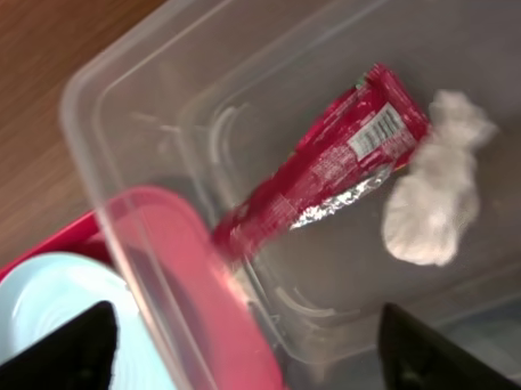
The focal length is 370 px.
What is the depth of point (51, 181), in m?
0.295
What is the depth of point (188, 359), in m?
0.155
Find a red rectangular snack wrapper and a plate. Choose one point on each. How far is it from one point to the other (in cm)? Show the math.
Red rectangular snack wrapper: pixel (363, 137), depth ≈ 20.1 cm
Plate: pixel (59, 282), depth ≈ 28.0 cm
Difference in the image plane ≈ 22.9 cm
Depth difference = 28.0 - 20.1 = 7.9 cm
Straight-line distance = √(difference in the image plane² + depth difference²) = √(22.9² + 7.9²) = 24.2 cm
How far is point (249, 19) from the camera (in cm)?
21.4
